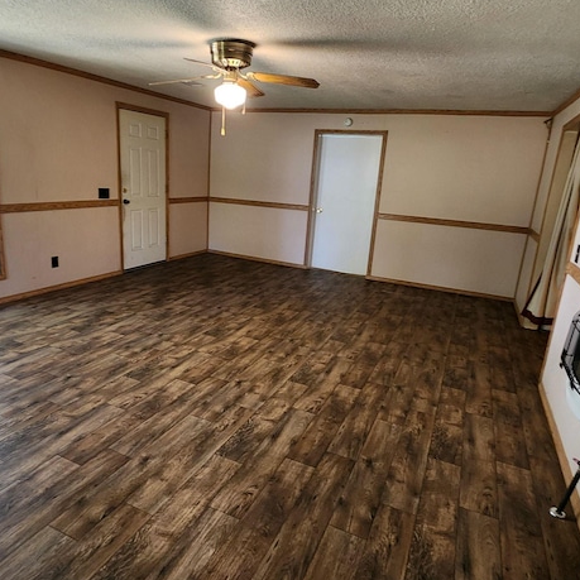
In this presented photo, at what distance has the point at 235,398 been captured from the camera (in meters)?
2.84

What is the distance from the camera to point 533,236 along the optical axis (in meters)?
5.11

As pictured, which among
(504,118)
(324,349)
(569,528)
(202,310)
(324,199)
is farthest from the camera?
(324,199)

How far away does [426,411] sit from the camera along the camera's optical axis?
2.93 m

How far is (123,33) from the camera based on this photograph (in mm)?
3122

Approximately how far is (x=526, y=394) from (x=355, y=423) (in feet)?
4.58

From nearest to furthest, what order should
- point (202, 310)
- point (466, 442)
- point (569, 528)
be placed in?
1. point (569, 528)
2. point (466, 442)
3. point (202, 310)

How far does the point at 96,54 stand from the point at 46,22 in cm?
92

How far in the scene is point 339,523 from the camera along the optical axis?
1.91 m

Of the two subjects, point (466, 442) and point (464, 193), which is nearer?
point (466, 442)

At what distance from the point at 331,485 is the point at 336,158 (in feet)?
16.9

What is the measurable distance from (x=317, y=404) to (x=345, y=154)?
442 centimetres

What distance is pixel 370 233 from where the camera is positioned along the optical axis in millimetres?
6400

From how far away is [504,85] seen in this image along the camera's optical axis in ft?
13.6

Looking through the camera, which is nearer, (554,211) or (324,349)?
(324,349)

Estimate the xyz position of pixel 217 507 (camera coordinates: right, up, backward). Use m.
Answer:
(-0.32, -0.94, -1.92)

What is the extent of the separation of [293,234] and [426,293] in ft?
6.95

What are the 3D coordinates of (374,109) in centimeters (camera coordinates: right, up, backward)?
(109, 236, -598)

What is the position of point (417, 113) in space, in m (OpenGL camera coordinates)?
(1.60, 2.25, -5.87)

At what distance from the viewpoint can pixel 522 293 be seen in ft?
17.3

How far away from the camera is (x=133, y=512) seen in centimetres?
184

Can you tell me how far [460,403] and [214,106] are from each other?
18.3 ft

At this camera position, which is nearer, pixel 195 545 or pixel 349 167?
pixel 195 545
